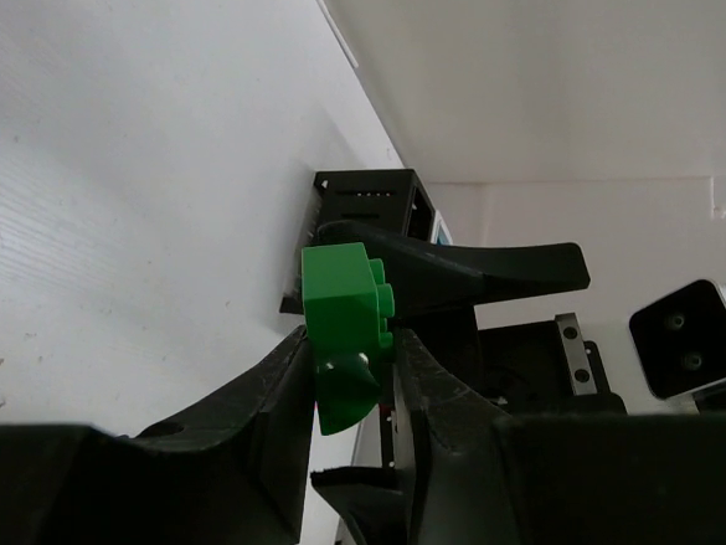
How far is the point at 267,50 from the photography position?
1.700 feet

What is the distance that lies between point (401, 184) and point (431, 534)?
51.9cm

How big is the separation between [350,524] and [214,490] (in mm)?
115

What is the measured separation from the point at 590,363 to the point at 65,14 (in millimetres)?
379

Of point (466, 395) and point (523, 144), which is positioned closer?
point (466, 395)

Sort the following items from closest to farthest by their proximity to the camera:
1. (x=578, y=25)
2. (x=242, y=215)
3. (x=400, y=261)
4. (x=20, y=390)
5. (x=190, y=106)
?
1. (x=400, y=261)
2. (x=20, y=390)
3. (x=190, y=106)
4. (x=242, y=215)
5. (x=578, y=25)

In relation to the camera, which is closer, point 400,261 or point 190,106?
point 400,261

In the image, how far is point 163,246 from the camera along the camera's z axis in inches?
15.95

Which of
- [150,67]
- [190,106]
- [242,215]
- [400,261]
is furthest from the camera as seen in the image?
[242,215]

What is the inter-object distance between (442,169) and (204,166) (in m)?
0.61

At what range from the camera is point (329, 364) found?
133 millimetres

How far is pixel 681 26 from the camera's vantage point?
0.57 meters

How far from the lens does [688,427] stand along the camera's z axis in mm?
33

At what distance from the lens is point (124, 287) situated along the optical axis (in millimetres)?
373

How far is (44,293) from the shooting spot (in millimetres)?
318

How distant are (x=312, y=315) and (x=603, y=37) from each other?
64.6cm

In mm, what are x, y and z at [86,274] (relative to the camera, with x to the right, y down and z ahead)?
(-196, 2, 344)

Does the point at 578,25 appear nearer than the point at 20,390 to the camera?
No

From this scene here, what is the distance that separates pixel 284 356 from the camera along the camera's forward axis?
0.12m

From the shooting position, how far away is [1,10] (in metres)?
0.29

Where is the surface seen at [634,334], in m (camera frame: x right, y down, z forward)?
(0.123, 0.028, 0.216)

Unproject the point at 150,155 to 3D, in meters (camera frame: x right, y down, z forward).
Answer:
(-0.169, -0.093, 0.389)

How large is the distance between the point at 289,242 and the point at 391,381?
452 mm
